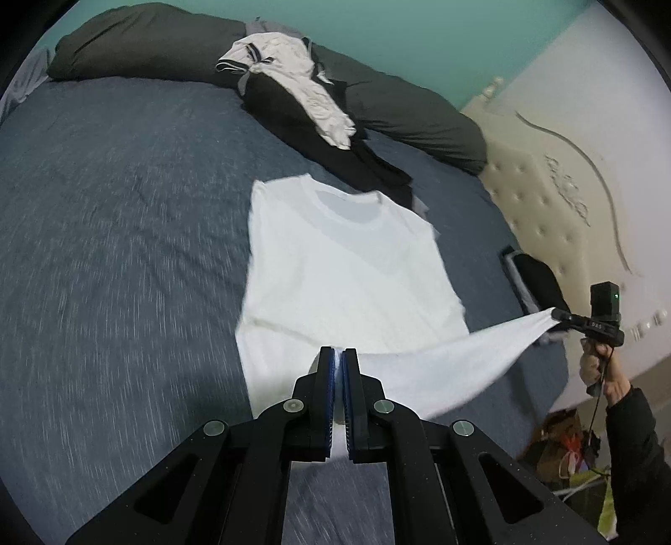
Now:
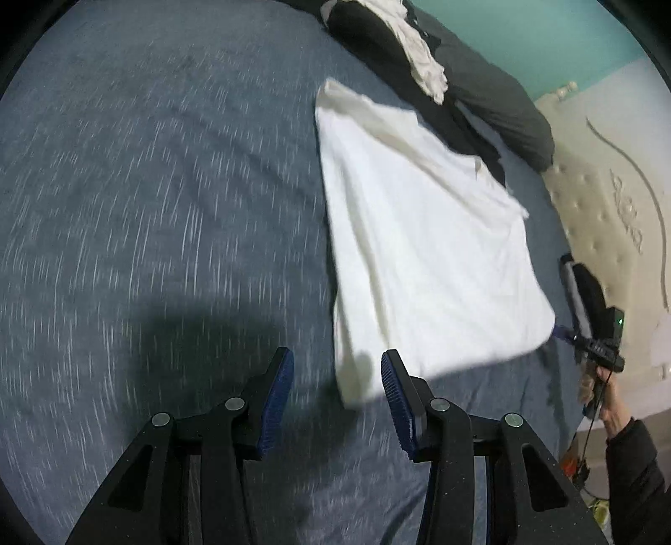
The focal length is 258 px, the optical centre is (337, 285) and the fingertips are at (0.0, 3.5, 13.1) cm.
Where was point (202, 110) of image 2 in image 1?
[153, 225]
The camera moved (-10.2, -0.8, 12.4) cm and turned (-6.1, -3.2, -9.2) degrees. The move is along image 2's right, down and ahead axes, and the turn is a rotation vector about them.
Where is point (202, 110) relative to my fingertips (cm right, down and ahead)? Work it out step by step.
In image 1: (153, 225)
Lens distortion: too large to triangulate
Depth by eye: about 14.3 cm
Right of the camera: about -10.3 cm
Down from the camera: about -13.4 cm
Offset = (right, down, depth) - fingertips = (-10.3, -13.4, 14.3) - (0.0, 3.5, 13.1) = (-10.3, -16.9, 1.2) cm
Would the fingertips close on that exact spot? no
